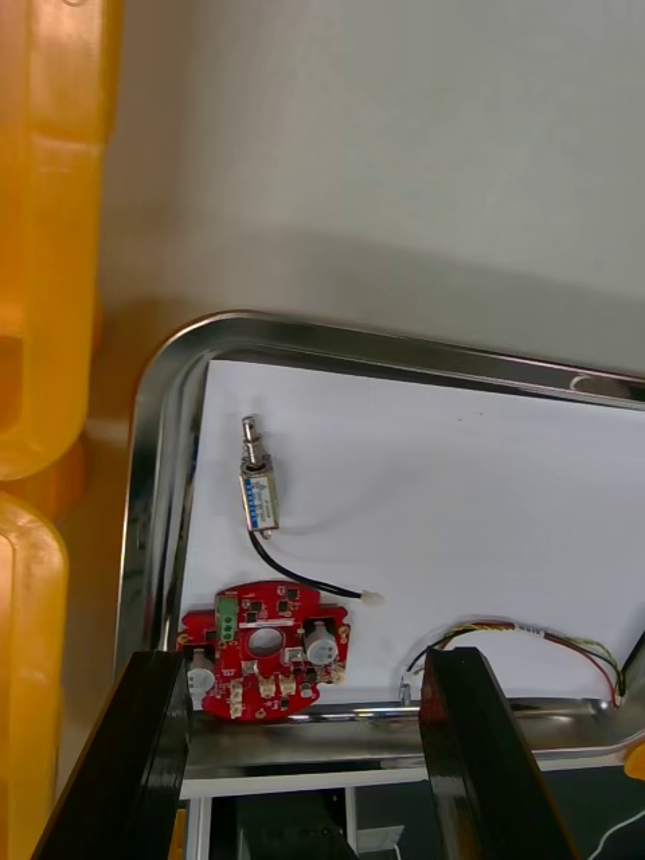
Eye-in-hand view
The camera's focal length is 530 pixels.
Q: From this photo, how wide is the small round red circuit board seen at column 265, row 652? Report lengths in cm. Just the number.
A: 7.9
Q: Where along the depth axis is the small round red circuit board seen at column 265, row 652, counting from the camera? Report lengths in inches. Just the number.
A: 11.0
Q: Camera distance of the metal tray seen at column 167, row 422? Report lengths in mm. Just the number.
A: 193
